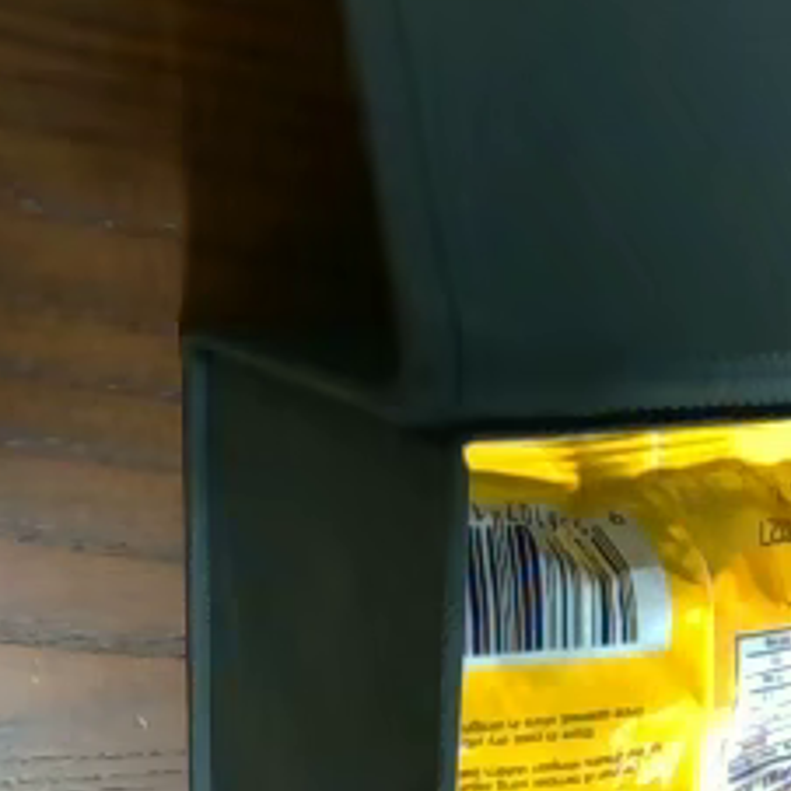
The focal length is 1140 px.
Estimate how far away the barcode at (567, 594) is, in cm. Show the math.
Actual size ~ 1.8 cm
Endpoints: (567, 516), (567, 656)
Size in pixels = 656 - 516 = 140 px
Distance from the camera = focal length * actual size / size in pixels = 1140 * 1.8 / 140 = 14.7 cm
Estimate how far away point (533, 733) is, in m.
0.144
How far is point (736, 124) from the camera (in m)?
0.099
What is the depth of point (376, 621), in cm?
11.1
